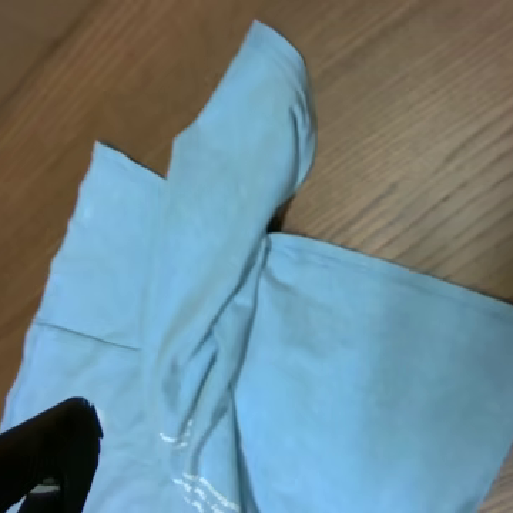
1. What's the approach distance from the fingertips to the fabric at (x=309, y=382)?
7.3 inches
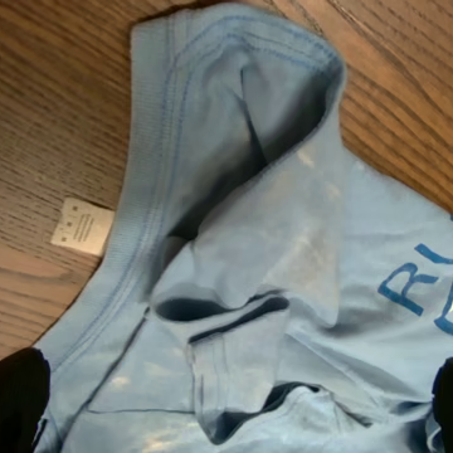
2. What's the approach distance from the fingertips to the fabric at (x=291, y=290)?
3.9 inches
